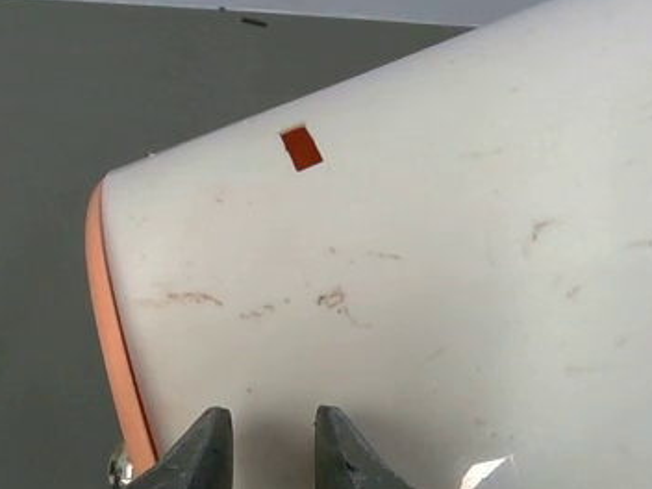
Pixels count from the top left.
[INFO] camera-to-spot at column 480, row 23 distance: 505 millimeters
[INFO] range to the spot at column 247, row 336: 154 millimeters
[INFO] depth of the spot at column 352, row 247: 159 millimeters
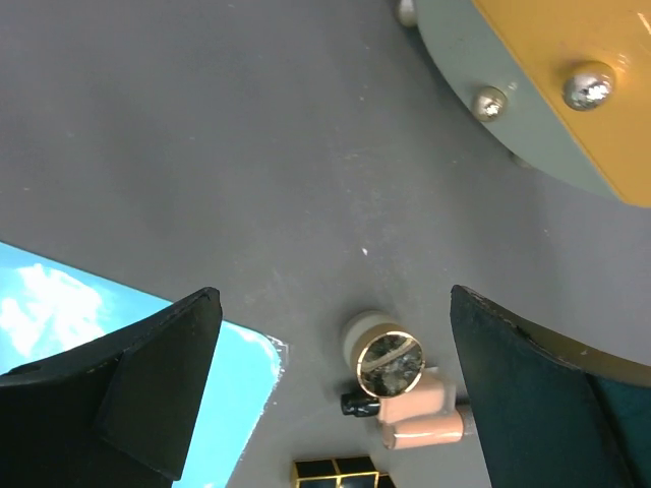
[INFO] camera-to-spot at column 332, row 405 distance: 350 millimeters
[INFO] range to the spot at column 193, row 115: 280 millimeters
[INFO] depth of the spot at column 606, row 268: 402 millimeters
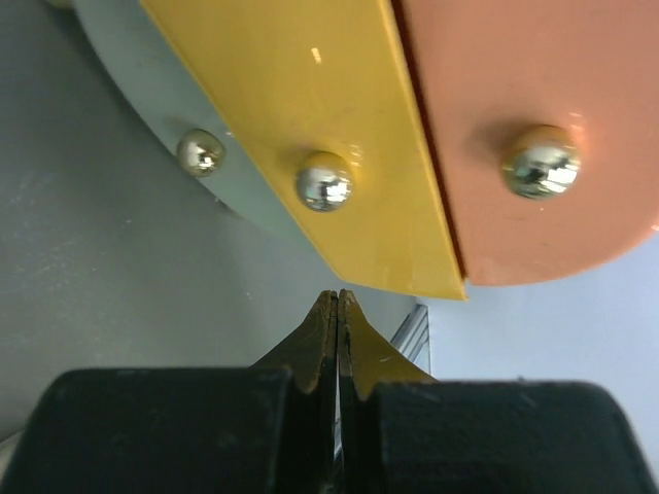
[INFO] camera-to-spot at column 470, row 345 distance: 732 millimeters
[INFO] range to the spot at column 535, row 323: 642 millimeters
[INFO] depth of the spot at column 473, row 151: 140 millimeters
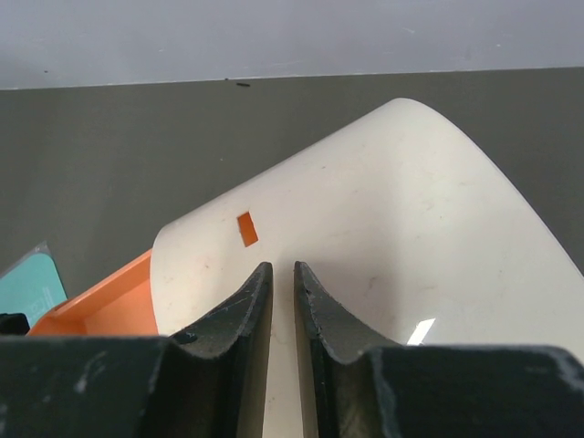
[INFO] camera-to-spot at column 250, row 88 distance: 493 millimeters
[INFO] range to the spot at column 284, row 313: 152 millimeters
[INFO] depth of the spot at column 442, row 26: 371 millimeters
